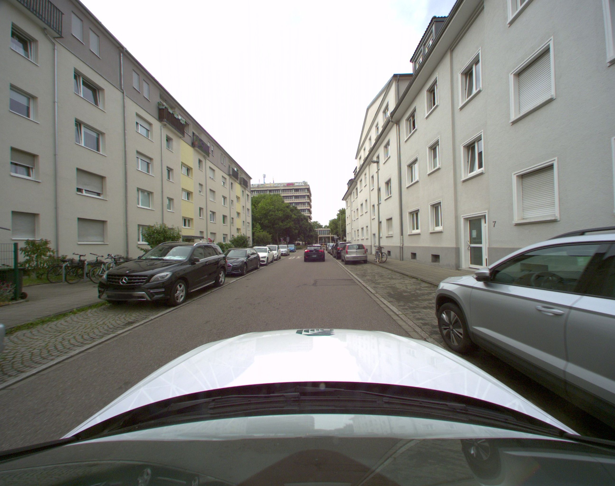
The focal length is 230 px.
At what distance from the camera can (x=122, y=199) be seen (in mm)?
15685

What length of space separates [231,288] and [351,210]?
33636mm

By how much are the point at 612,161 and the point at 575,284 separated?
18.2ft

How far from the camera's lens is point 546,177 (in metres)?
6.32

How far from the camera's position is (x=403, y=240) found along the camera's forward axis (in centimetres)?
1623

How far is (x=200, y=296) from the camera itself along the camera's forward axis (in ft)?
24.6

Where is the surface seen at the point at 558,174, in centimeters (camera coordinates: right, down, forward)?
(626, -169, 583)

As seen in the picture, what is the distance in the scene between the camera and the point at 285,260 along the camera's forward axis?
23.7m

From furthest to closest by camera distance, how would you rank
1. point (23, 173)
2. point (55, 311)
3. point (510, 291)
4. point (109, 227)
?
point (109, 227) > point (23, 173) > point (55, 311) > point (510, 291)

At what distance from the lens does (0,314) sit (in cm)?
308

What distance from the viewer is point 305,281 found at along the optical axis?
951 cm

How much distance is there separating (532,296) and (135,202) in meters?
21.2

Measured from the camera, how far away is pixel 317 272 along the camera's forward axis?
12.4 meters

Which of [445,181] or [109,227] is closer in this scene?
[445,181]

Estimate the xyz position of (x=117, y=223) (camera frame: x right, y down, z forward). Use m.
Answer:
(-12.87, -1.21, 15.23)

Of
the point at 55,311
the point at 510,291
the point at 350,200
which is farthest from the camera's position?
the point at 350,200

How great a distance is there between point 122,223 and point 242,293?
44.6 feet

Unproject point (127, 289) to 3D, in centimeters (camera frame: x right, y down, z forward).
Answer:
(-460, 118, 573)

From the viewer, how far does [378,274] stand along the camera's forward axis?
433 inches

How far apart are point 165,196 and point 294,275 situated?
15.9m

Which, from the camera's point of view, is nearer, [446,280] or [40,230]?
[446,280]

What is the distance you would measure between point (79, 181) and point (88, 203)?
123cm
